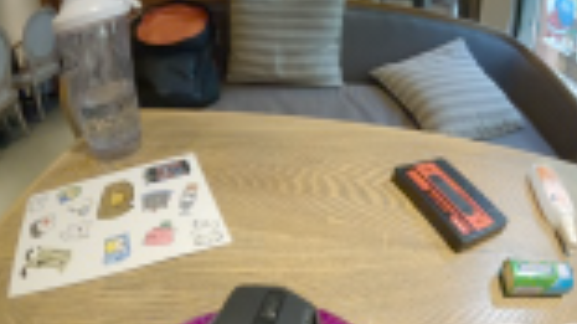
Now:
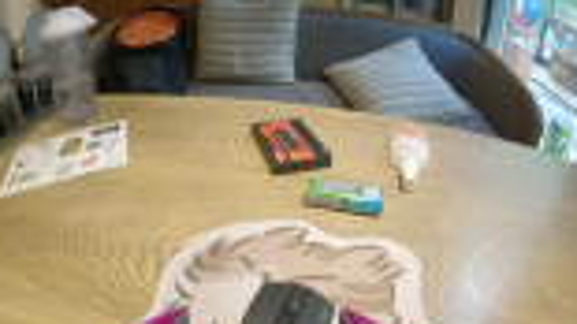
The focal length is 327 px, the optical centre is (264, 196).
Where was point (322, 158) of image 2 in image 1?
[498, 222]
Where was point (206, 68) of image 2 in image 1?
[241, 70]
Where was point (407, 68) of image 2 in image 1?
[462, 74]
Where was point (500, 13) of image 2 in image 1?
[530, 12]
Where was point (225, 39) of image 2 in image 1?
[263, 36]
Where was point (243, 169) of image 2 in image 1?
[417, 246]
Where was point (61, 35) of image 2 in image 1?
[90, 22]
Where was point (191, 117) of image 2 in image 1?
[294, 149]
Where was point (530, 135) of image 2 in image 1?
out of view
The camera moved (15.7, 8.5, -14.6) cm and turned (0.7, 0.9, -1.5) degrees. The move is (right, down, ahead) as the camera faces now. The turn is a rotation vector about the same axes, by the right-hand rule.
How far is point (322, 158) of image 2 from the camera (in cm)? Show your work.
Same point in image 1: (498, 222)
Lens distortion: too large to triangulate
Depth by eye ≈ 41.1 cm
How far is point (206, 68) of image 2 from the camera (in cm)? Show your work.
Same point in image 1: (241, 70)
Lens distortion: too large to triangulate
Depth by eye ≈ 130.4 cm
